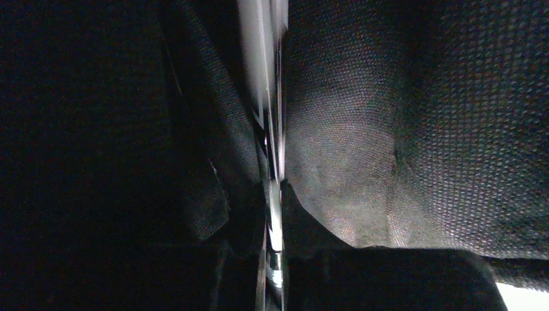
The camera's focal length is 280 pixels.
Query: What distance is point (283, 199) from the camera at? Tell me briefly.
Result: The camera is 11.6 cm from point (283, 199).
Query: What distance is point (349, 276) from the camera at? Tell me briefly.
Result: The camera is 3.1 cm from point (349, 276).
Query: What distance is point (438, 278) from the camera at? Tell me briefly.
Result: The camera is 3.1 cm from point (438, 278).
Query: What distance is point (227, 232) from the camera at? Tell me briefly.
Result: The camera is 8.2 cm from point (227, 232).
